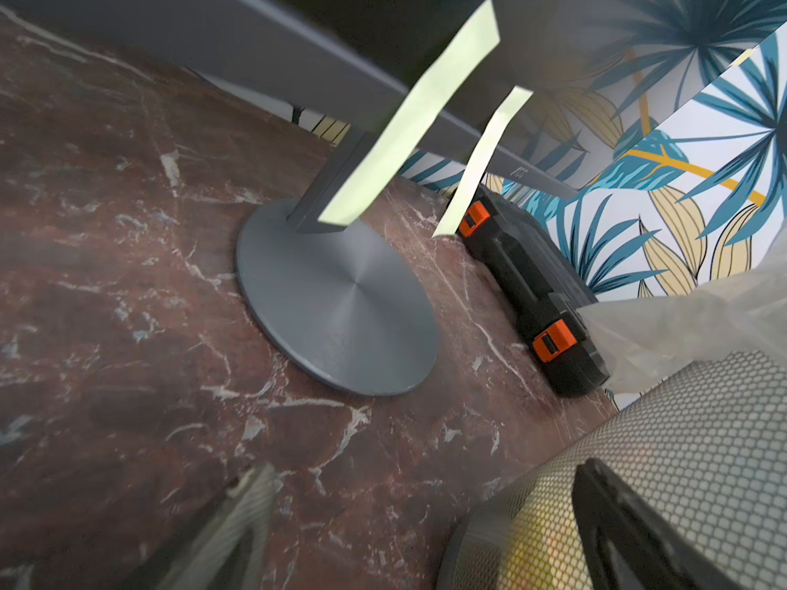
How far apart are the jaw tips and the pale yellow sticky note at pixel <474, 40> in centimeters? Answer in JSON. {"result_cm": 11.5}
